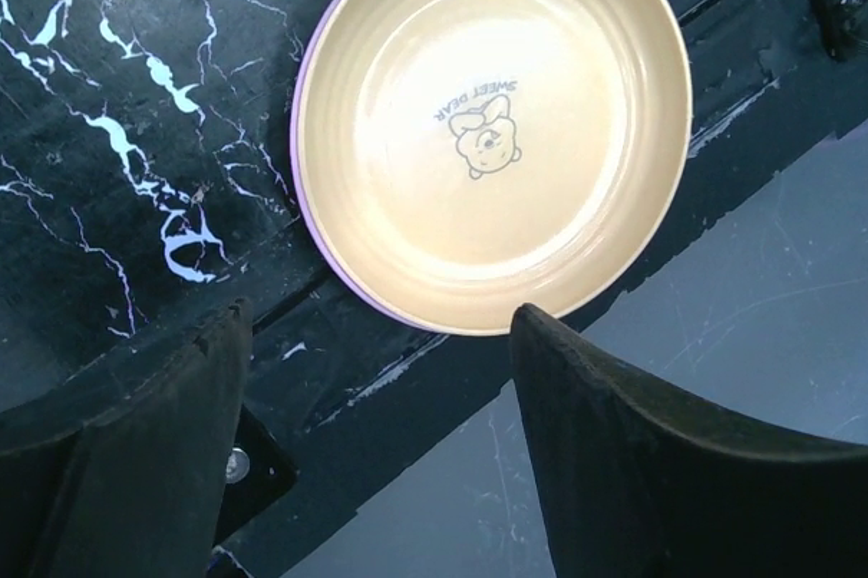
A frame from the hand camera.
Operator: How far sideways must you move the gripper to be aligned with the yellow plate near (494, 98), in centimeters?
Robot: right by 5.5
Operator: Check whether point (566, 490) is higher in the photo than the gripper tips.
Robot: no
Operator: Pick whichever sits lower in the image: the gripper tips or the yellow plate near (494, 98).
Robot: the gripper tips
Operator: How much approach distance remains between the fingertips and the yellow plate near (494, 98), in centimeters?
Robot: 17.0
